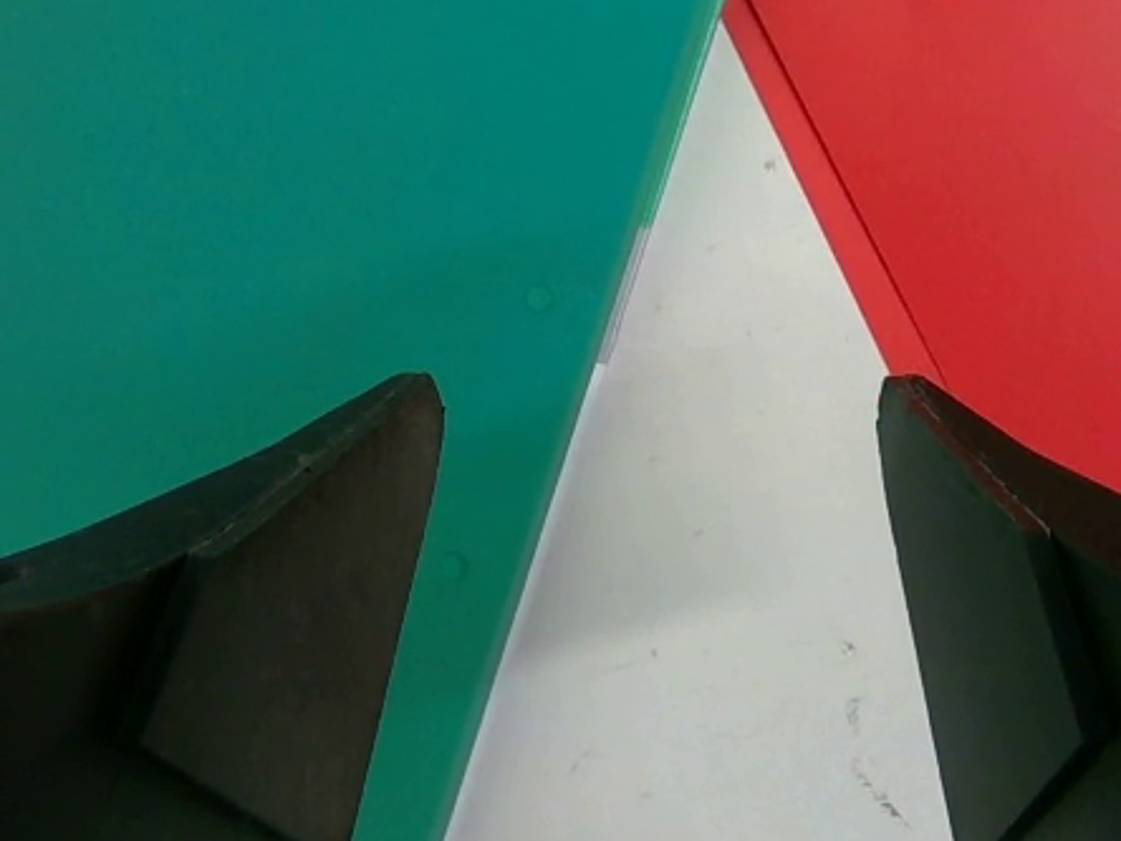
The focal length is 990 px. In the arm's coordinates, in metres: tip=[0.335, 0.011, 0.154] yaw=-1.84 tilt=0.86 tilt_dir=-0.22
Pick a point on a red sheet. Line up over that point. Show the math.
Red sheet: at (1109, 16)
Going straight down, the gripper lands at: (707, 326)
Error right in the image ≈ 0.116 m
Error up in the image ≈ 0.089 m
Image right, in the arm's axes = (cos(yaw), sin(yaw)) = (cos(-1.84), sin(-1.84)) = (-0.266, -0.964)
Image up, in the arm's axes = (-sin(yaw), cos(yaw)) = (0.964, -0.266)
Move = error right · image right + error up · image up = 0.116 · (-0.266, -0.964) + 0.089 · (0.964, -0.266) = (0.055, -0.135) m
New position = tip + move = (0.335, 0.011) + (0.055, -0.135) = (0.390, -0.124) m
Distance to move = √(0.055² + (-0.135)²) = 0.146 m
Lined up before moving (within 0.02 m)? 0.146 ≥ 0.02, so no
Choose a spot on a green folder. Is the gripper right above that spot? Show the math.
Green folder: at (301, 109)
Going straight down, the gripper lands at: (707, 326)
Error right in the image ≈ -0.121 m
Error up in the image ≈ 0.066 m
Image right, in the arm's axes = (cos(yaw), sin(yaw)) = (cos(-1.84), sin(-1.84)) = (-0.266, -0.964)
Image up, in the arm's axes = (-sin(yaw), cos(yaw)) = (0.964, -0.266)
Move = error right · image right + error up · image up = -0.121 · (-0.266, -0.964) + 0.066 · (0.964, -0.266) = (0.096, 0.099) m
New position = tip + move = (0.335, 0.011) + (0.096, 0.099) = (0.431, 0.110) m
Distance to move = √(0.096² + 0.099²) = 0.138 m
Lined up (within 0.02 m)? 0.138 ≥ 0.02, so no
